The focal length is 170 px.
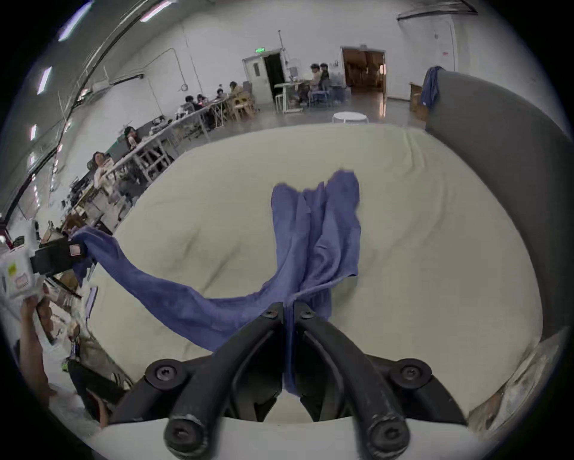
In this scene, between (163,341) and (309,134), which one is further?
(309,134)

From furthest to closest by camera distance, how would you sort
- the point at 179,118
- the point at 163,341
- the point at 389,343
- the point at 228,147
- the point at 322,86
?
the point at 322,86
the point at 179,118
the point at 228,147
the point at 163,341
the point at 389,343

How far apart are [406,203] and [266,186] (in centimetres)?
45.8

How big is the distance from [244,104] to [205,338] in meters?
4.782

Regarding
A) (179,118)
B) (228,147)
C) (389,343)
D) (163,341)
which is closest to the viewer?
(389,343)

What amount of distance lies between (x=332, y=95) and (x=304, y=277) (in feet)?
17.389

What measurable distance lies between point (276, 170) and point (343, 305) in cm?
53.7

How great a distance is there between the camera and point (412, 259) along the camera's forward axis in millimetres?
311

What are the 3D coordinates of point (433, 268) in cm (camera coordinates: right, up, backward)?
(33.0, -8.6, -28.3)

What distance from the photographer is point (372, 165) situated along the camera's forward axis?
571 mm

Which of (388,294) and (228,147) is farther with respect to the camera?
(228,147)

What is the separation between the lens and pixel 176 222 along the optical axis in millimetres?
552

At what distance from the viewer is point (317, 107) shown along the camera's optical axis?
11.916 ft

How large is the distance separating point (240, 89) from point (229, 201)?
5.206 m

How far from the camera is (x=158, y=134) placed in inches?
49.31

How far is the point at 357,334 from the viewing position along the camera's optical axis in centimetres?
24.8

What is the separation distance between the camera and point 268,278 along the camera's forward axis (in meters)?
0.352

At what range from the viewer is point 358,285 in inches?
12.09

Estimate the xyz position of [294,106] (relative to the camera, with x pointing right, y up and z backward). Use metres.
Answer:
(0.192, 3.325, -3.789)

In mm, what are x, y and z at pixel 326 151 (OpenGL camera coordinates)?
(176, 345, -689)

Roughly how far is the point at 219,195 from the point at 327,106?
175.00 inches

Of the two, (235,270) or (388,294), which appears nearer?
(388,294)

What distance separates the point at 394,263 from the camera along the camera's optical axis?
0.318 meters
